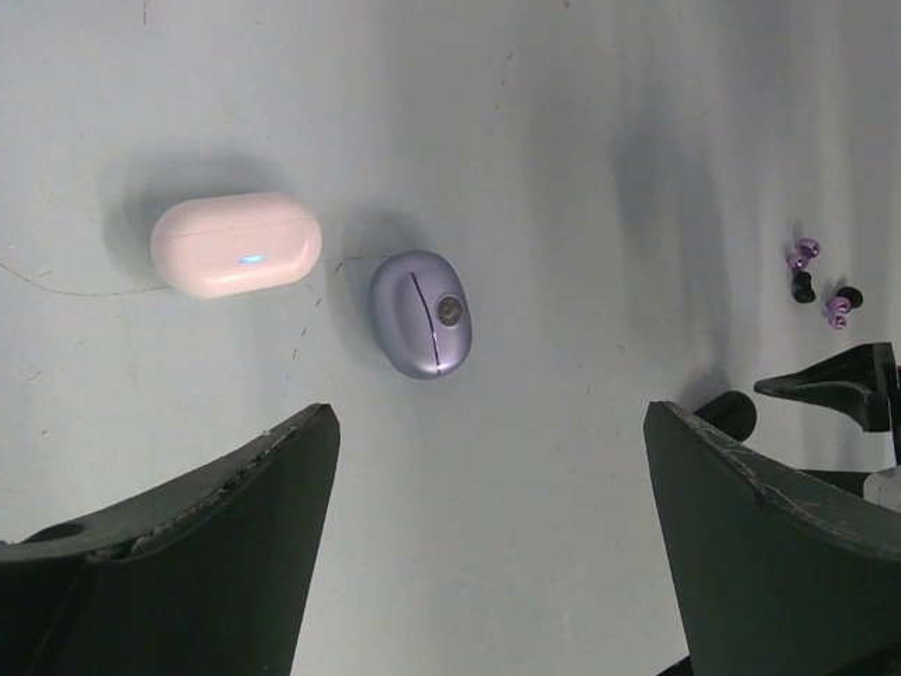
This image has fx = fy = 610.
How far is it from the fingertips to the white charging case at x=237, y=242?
150 millimetres.
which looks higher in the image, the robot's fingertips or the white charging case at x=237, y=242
The white charging case at x=237, y=242.
